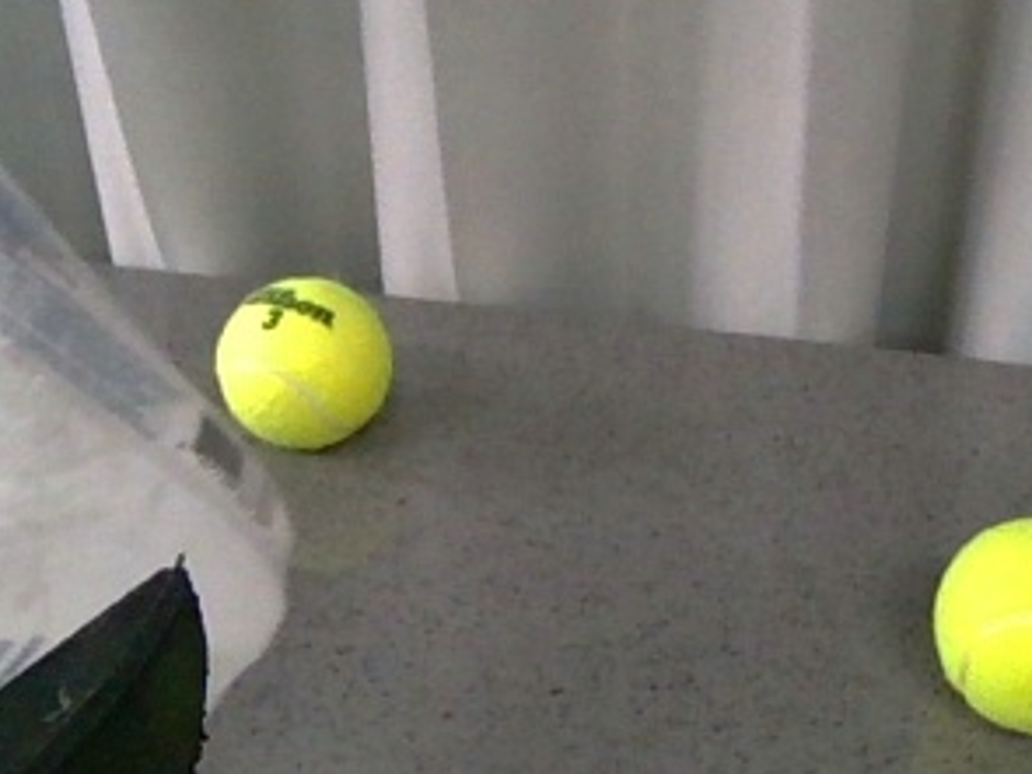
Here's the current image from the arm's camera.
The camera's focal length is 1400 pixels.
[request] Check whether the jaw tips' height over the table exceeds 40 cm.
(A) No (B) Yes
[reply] A
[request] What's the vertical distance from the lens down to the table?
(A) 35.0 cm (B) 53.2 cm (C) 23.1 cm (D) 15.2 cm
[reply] A
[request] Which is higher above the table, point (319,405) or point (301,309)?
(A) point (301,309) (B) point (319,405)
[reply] A
